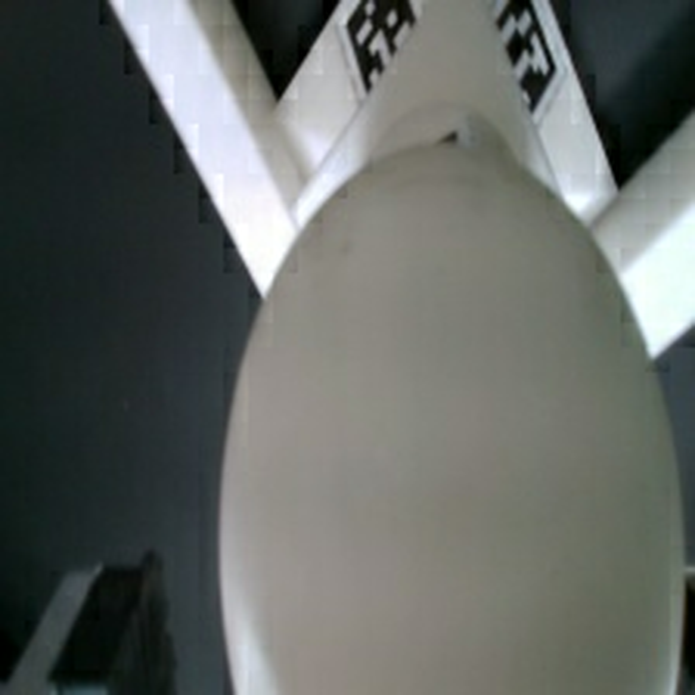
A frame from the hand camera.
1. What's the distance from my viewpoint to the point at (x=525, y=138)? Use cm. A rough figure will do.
around 11 cm
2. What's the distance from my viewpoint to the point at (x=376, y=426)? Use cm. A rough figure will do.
around 6 cm
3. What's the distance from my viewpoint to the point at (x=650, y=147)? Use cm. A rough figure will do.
around 17 cm
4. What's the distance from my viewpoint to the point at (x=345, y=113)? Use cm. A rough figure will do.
around 17 cm
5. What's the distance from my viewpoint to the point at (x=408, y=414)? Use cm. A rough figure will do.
around 6 cm
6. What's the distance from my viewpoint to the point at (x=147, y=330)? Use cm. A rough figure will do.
around 22 cm
